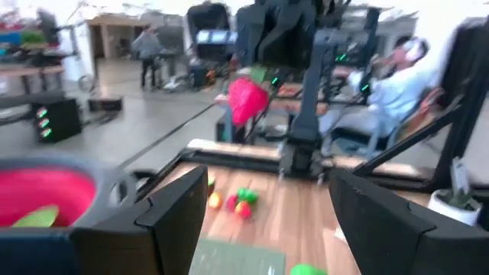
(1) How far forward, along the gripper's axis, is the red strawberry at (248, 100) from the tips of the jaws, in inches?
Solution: 3.5
